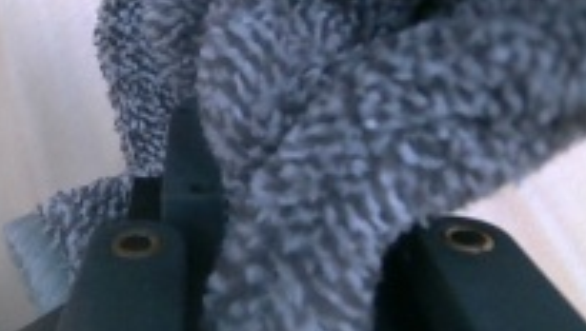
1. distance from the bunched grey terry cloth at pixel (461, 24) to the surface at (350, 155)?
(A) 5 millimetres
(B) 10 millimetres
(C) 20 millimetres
C
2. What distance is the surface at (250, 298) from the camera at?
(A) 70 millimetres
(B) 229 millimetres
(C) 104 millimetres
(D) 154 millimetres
A
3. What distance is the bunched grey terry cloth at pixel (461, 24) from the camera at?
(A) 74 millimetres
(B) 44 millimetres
A
